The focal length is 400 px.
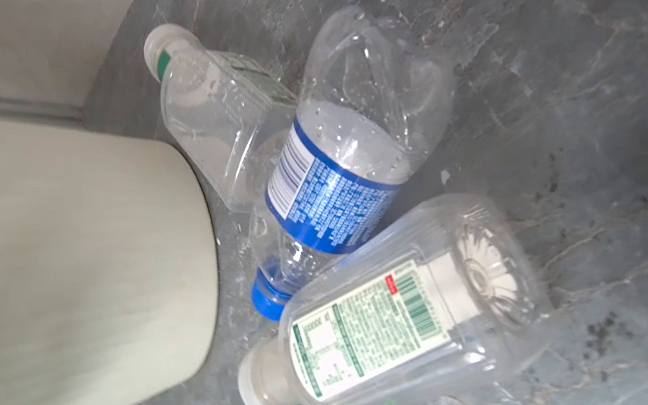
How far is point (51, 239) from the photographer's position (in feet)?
0.795

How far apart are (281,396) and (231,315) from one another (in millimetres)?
124

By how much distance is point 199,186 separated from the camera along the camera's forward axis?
337 mm

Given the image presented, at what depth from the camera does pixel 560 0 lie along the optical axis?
149mm

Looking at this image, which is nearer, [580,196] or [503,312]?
[503,312]

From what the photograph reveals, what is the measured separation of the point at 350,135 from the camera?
156 millimetres

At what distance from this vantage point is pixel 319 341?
16.1cm

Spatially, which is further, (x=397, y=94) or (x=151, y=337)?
(x=151, y=337)

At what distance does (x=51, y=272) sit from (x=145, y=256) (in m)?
0.057

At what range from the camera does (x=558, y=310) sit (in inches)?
6.03

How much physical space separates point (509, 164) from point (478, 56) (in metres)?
0.046

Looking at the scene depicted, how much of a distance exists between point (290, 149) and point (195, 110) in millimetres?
82

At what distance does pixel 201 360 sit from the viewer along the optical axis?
341 mm

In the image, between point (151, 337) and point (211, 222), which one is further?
point (211, 222)

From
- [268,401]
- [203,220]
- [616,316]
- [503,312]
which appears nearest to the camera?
[503,312]

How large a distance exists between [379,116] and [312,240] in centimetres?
5.9

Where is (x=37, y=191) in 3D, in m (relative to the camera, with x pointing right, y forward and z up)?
(-0.179, 0.249, 0.006)

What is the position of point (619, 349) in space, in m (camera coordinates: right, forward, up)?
(0.104, 0.140, -0.049)

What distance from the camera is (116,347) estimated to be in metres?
0.270

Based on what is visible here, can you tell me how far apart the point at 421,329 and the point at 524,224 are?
65 mm

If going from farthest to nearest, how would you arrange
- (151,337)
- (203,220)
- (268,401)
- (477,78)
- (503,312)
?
(203,220) → (151,337) → (268,401) → (477,78) → (503,312)

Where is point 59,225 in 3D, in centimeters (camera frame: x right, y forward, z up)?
(-16.5, 24.8, -1.4)

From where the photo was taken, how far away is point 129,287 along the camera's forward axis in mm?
271
